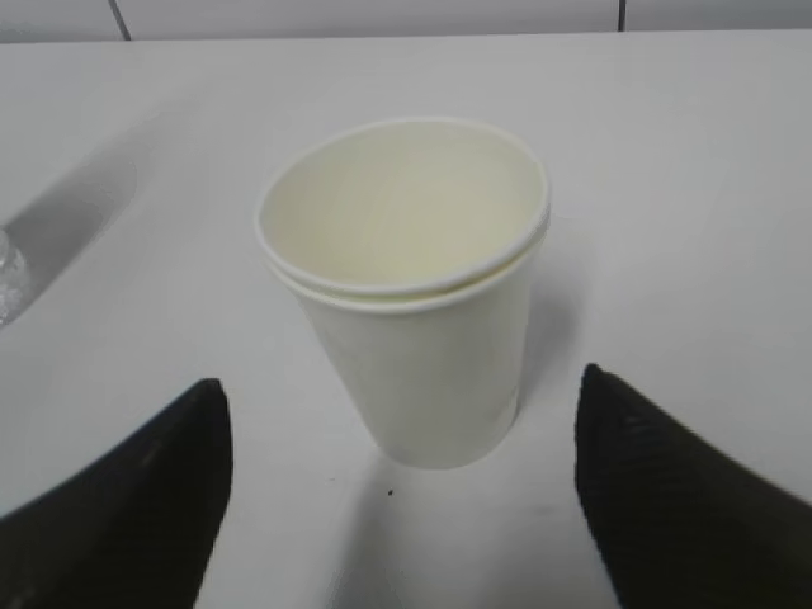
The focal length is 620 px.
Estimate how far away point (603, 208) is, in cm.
27.7
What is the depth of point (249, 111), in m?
0.405
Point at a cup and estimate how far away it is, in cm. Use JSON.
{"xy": [410, 284], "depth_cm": 13.2}
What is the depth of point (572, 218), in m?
0.275
